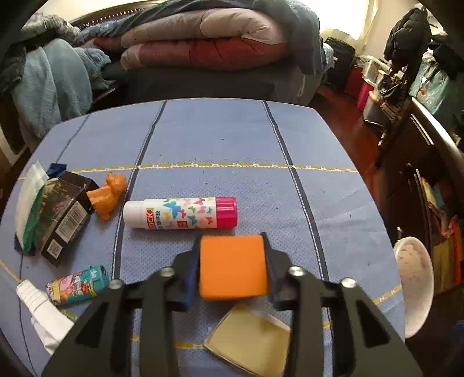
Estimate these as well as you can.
Query: Suppose one were moved onto the camera's line of sight to the other, both keeping their distances. Which of the pale yellow square packet at 249,342 or the orange toy dog would be blocked? Format: JSON
Result: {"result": "the orange toy dog"}
Query: If the orange toy dog were pushed to the left in the image, would it end up nearer the photo's centre? Format: JSON
Result: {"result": "no"}
Query: Reading the image from left to right, which do you come to first, the pale yellow square packet at 249,342 or the orange toy dog? Format: JSON
Result: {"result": "the orange toy dog"}
Query: If a lamp at the camera lit two equally pale objects, which would get less light, the pale yellow square packet at 249,342 or the orange toy dog? Format: JSON
Result: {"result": "the orange toy dog"}
